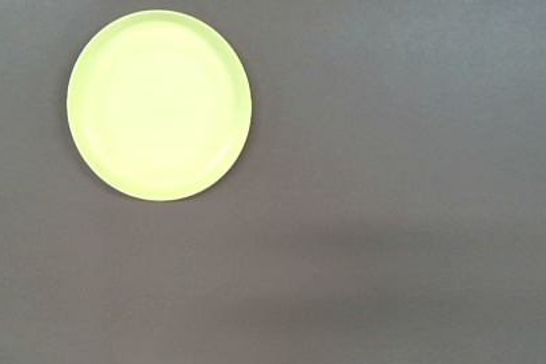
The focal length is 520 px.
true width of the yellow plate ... 0.184 m
